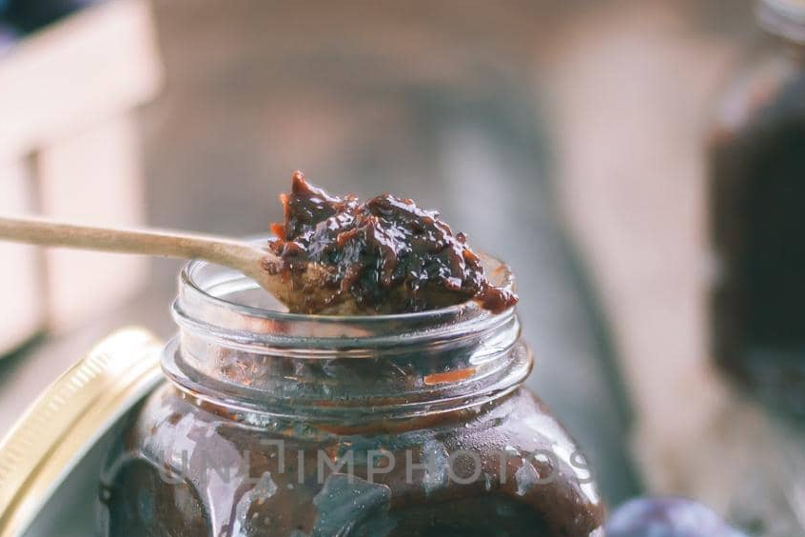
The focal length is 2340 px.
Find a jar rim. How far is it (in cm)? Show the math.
Pixel: (336, 356)
Opposite edges: (168, 344), (531, 368)
Size in the image = sqrt((531 - 168)^2 + (368 - 344)^2) = 364 px
Physical size: about 6.5 cm
Distance = focal length * physical size / size in the image = 2340 * 6.5 / 364 = 41.8 cm
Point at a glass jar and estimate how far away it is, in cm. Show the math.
Pixel: (345, 492)
Opposite edges: (104, 478), (601, 506)
Size in the image = sqrt((601 - 104)^2 + (506 - 478)^2) = 498 px
Physical size: about 8.9 cm
Distance = focal length * physical size / size in the image = 2340 * 8.9 / 498 = 41.8 cm
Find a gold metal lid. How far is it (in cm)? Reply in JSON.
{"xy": [46, 472], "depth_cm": 44.8}
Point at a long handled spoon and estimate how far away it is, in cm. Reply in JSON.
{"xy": [23, 228], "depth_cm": 43.4}
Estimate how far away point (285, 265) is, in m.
0.429
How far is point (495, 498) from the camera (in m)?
0.420
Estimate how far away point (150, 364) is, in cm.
46.2
